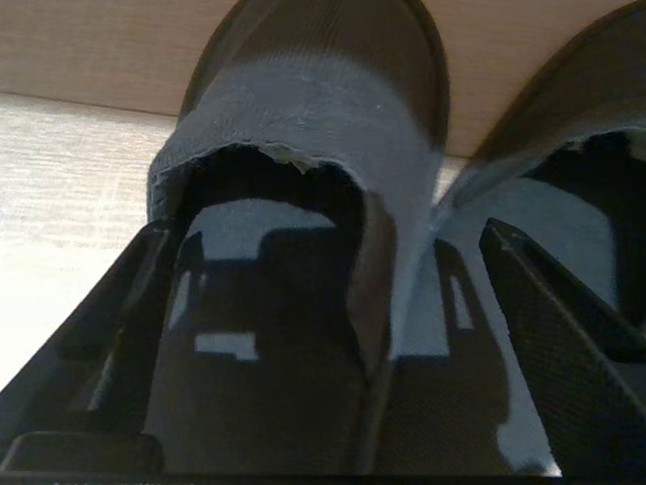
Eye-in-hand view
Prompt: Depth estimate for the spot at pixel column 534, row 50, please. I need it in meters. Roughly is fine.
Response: 0.20 m

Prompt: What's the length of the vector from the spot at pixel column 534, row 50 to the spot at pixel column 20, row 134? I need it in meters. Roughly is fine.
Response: 0.22 m

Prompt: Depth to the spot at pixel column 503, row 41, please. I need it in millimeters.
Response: 201 mm

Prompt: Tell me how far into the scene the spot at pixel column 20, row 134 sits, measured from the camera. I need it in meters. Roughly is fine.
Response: 0.16 m

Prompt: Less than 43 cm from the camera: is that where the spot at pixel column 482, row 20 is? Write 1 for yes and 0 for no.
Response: 1

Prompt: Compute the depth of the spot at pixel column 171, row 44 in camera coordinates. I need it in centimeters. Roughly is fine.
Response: 18 cm

